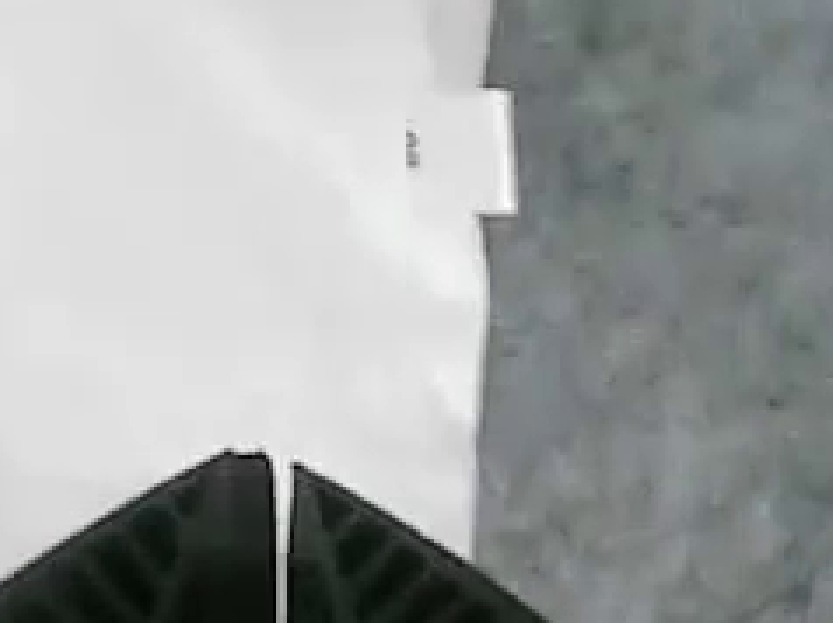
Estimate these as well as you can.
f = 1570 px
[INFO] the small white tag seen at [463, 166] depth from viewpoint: 21.8 cm
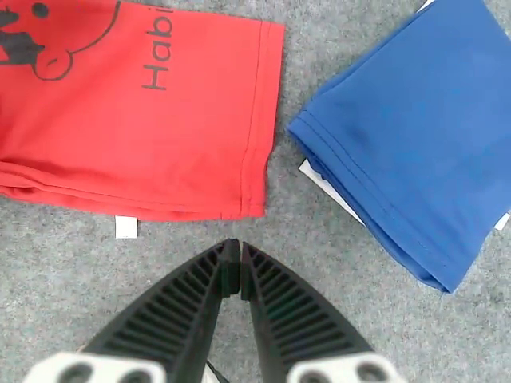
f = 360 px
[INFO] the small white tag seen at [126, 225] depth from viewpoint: 25.1 cm
